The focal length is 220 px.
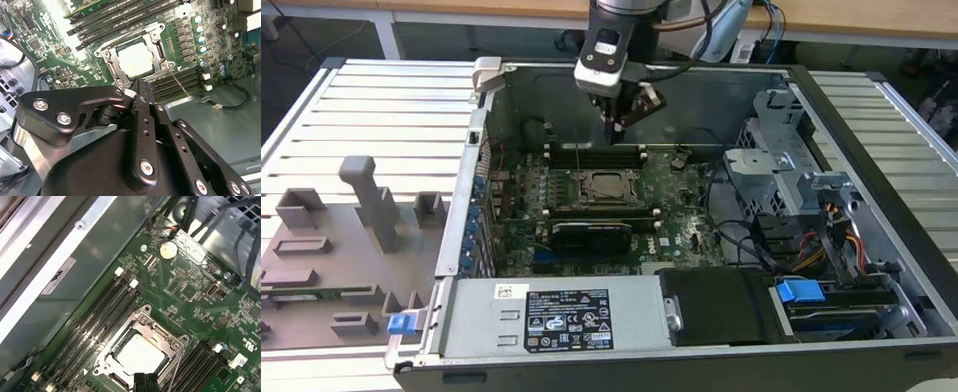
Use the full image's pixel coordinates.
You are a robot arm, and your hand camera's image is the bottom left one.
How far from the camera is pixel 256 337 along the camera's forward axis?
0.247 m

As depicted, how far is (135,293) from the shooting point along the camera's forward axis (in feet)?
0.801

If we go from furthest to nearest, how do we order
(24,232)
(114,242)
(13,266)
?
1. (24,232)
2. (114,242)
3. (13,266)

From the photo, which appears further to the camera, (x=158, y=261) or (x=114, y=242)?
(x=158, y=261)

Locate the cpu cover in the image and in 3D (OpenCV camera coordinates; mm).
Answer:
(166, 340), at (41, 52, 246)

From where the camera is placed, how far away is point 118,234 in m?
0.196

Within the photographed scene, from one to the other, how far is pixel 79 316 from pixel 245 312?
7.59 inches

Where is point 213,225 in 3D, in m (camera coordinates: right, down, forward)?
(0.102, -0.084, 0.264)

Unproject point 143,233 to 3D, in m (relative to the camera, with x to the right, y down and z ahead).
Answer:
(0.015, -0.069, 0.251)

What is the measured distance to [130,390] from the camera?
0.244m

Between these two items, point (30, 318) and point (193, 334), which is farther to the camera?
point (193, 334)

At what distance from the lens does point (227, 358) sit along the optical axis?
9.65 inches

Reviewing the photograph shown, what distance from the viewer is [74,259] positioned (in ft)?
0.477

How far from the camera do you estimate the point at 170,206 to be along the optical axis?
0.264 metres

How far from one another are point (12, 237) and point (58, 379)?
18.6cm

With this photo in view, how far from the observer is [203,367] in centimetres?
24.3

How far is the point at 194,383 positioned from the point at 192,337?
0.052m

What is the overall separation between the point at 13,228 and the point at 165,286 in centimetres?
20.7

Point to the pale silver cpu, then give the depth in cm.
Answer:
(139,354), 24.1 cm
